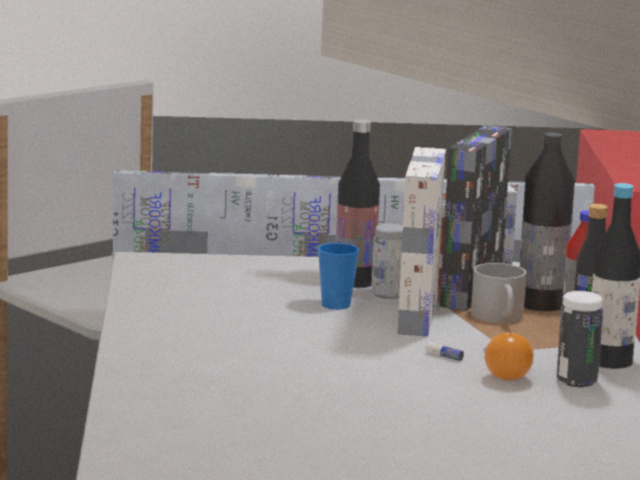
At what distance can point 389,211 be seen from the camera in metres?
4.370

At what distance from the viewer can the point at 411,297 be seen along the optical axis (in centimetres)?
378.6

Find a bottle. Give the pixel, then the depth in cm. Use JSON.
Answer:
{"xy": [546, 226], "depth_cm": 392.1}

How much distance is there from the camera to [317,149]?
7966 mm

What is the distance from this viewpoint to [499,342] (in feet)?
11.743

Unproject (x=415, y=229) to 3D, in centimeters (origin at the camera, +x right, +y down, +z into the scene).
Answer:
(16.0, -1.8, 375.3)

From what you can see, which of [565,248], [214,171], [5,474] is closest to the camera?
[565,248]

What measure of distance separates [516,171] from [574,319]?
4243 millimetres

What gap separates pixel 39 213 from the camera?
189.48 inches

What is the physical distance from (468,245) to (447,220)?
0.057m

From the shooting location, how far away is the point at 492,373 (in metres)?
3.595

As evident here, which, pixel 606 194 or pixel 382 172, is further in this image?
pixel 382 172

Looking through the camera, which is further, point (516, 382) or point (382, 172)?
point (382, 172)

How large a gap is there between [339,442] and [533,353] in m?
0.442

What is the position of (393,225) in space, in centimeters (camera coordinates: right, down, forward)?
(13.1, -2.6, 400.3)

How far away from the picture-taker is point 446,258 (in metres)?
3.937

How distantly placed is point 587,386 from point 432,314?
389 millimetres

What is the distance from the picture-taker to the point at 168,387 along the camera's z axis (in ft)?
11.517

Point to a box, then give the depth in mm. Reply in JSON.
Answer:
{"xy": [421, 241], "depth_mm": 3757}
